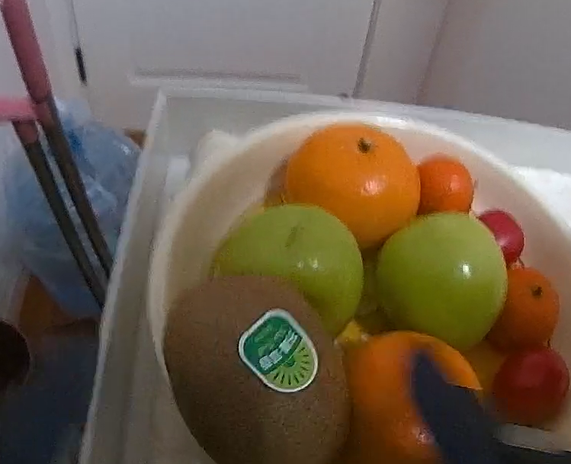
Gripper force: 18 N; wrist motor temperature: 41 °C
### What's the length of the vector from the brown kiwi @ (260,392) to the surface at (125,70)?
Estimated: 121.4cm.

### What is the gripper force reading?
18 N

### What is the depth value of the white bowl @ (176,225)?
The camera is 17.4cm from the white bowl @ (176,225).

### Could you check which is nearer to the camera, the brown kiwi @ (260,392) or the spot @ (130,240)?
The nearer one is the brown kiwi.

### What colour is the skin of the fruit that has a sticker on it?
Brown

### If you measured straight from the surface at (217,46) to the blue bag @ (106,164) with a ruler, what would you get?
~55.0cm

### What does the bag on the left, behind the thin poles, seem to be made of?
It seems to be made of thin, see-through plastic.

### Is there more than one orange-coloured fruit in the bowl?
Yes, there are several.

